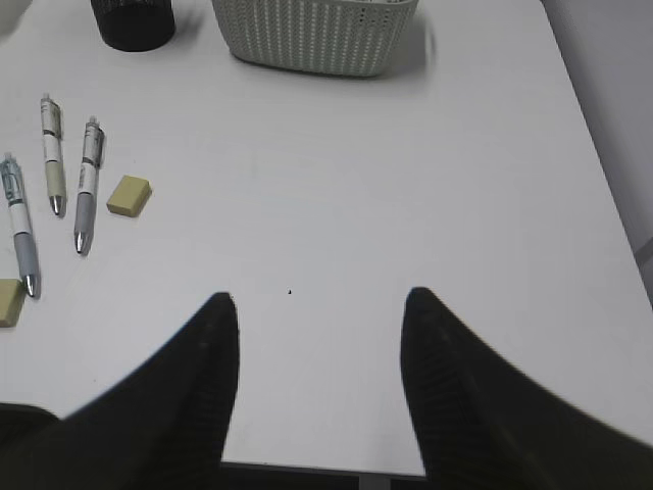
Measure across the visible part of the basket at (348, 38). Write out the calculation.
Actual size ≈ 16.6 cm
Edge pixels: (224, 38), (399, 38)
Size in pixels = 399 - 224 = 175 px
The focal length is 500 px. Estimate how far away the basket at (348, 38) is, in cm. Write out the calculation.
Depth = focal length · actual size / size in pixels = 500 · 16.6 / 175 = 47.4 cm
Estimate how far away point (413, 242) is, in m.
0.391
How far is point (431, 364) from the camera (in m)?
0.097
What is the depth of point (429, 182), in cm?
42.8
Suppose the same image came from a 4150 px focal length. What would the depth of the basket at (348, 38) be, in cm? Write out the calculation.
Depth = focal length · actual size / size in pixels = 4150 · 16.6 / 175 = 393.7 cm
